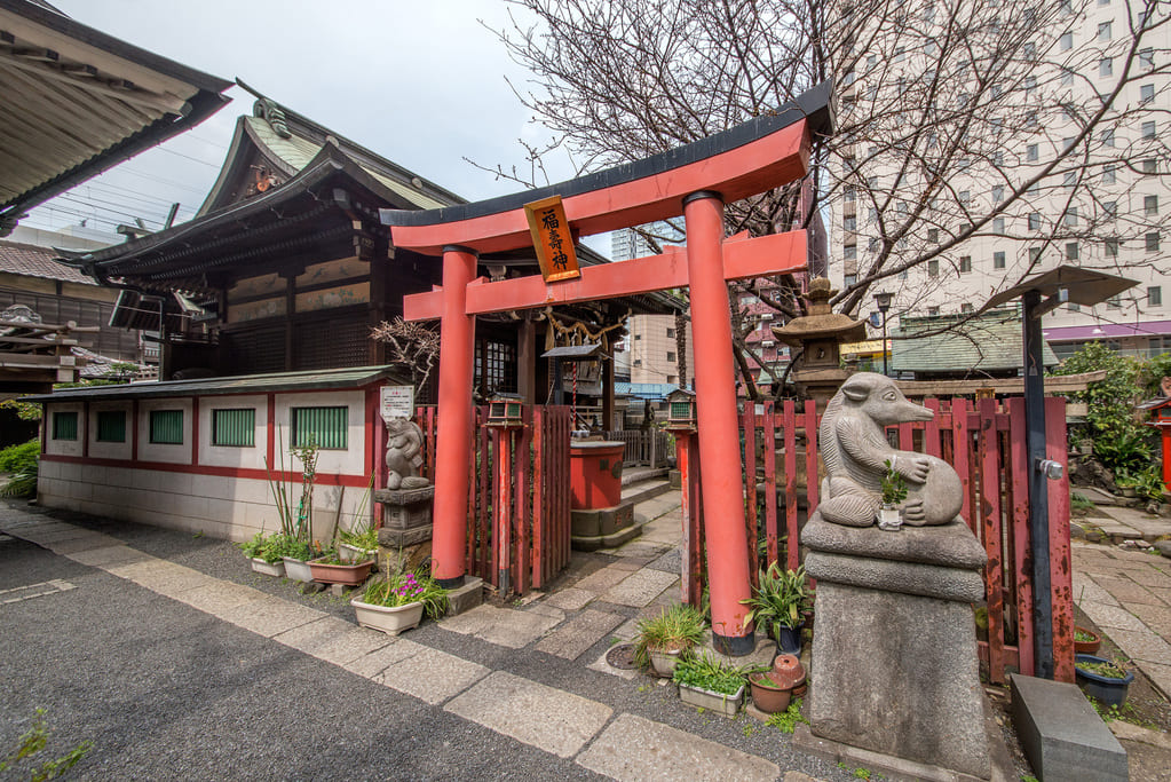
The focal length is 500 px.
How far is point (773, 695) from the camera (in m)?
2.961
